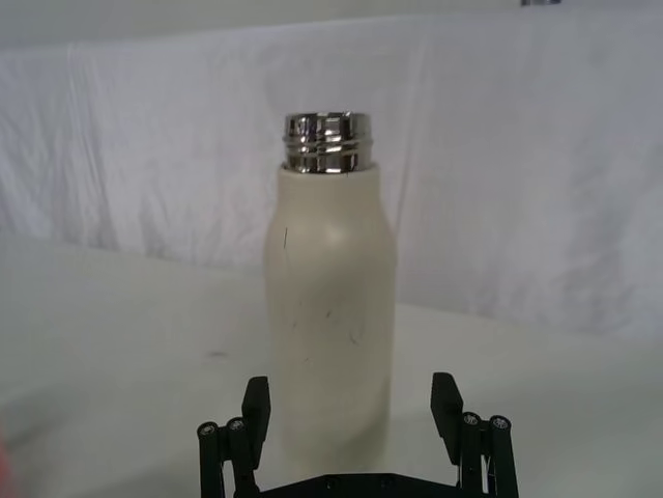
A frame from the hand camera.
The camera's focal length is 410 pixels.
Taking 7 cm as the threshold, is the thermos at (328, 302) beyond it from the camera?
Yes

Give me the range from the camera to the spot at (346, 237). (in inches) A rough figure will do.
7 in

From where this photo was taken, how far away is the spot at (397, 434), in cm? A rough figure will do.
30 cm

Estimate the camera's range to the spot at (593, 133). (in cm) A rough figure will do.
41 cm

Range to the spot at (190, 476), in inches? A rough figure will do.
11 in

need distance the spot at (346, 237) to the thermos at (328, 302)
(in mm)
29 mm

